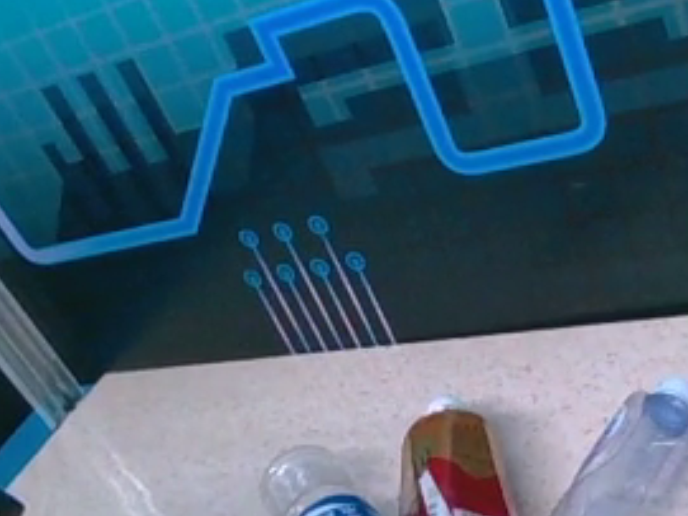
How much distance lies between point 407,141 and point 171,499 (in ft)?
1.143

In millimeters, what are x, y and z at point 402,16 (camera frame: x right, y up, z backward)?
(42, 163, -709)

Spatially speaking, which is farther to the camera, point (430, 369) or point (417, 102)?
point (430, 369)

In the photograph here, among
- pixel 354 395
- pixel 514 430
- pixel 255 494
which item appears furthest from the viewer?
pixel 354 395

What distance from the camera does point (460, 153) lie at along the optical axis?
747 millimetres

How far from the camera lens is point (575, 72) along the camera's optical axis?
0.676 m

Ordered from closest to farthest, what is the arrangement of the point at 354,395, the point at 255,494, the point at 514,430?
the point at 514,430 → the point at 255,494 → the point at 354,395

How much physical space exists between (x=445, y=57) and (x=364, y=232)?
0.172m

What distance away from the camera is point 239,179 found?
84.8 cm

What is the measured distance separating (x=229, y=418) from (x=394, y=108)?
320mm

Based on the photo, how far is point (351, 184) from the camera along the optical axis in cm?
80.3

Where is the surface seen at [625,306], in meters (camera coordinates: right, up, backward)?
(0.218, -0.037, -0.754)

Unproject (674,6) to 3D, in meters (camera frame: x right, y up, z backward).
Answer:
(0.205, 0.155, -0.625)

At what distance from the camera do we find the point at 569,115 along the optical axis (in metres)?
0.693

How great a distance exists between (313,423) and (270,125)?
24.0 cm

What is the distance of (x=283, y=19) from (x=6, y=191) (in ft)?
1.209

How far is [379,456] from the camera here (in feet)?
2.450

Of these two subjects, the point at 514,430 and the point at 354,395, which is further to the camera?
the point at 354,395

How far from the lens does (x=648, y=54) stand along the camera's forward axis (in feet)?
2.123

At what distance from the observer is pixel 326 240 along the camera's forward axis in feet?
2.775

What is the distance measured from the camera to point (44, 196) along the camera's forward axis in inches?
37.73

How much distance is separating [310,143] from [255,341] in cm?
23.2
